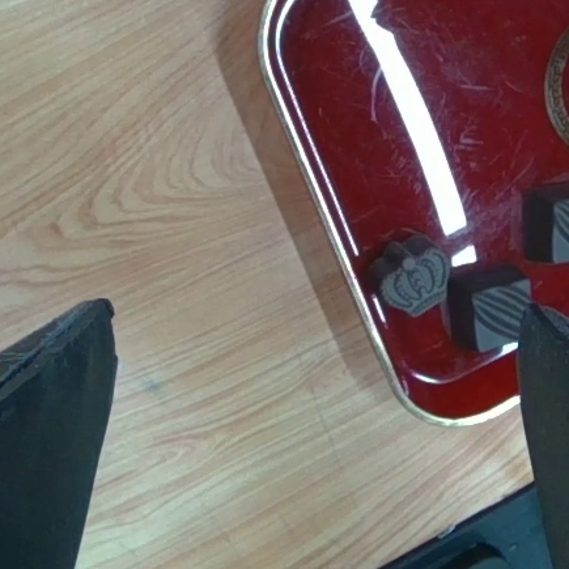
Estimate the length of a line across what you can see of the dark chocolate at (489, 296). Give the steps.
Physical size ≈ 2.9 cm
Edge pixels: (489, 266), (489, 351)
Size in the image = 351 - 266 = 85 px
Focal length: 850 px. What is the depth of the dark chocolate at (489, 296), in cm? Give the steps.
Depth = focal length × physical size / size in the image = 850 × 2.9 / 85 = 29.0 cm
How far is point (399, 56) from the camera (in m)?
0.279
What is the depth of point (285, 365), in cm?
29.3
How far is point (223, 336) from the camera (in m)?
0.284
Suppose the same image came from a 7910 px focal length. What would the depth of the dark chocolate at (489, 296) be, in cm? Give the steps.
Depth = focal length × physical size / size in the image = 7910 × 2.9 / 85 = 269.9 cm
